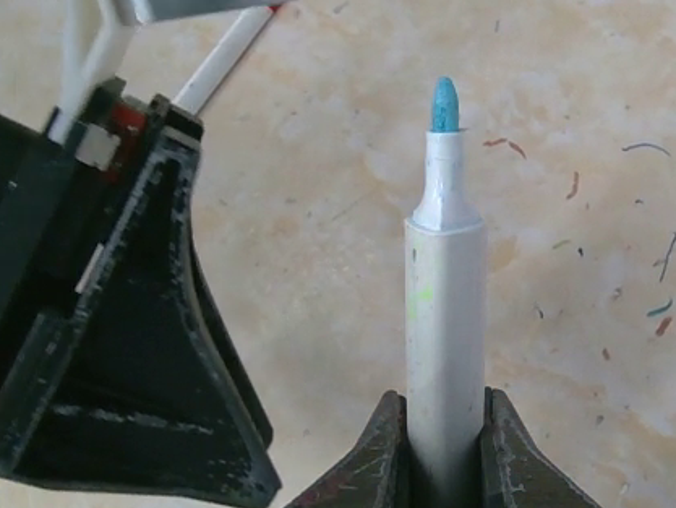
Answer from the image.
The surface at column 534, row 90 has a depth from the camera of 34 cm.
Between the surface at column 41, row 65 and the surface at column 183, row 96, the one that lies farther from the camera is the surface at column 41, row 65.
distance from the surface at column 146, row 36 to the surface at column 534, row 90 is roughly 24 cm
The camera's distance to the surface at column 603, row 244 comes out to 30 cm.
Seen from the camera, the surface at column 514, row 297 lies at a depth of 31 cm.
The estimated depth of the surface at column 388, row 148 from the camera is 36 cm.
